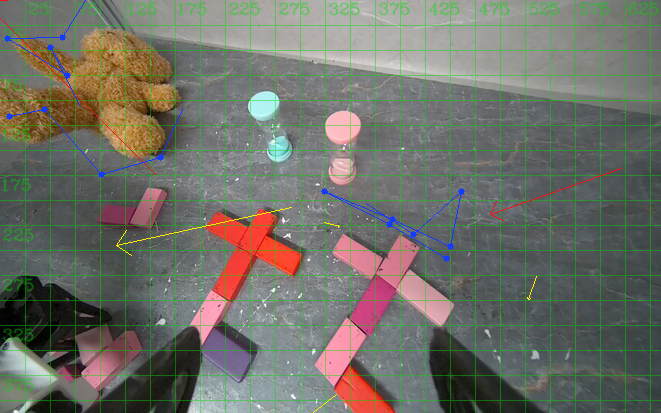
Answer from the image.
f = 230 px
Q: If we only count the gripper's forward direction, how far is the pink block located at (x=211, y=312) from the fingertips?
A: 14.1cm.
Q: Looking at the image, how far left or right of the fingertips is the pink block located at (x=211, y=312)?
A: 13.5cm to the left.
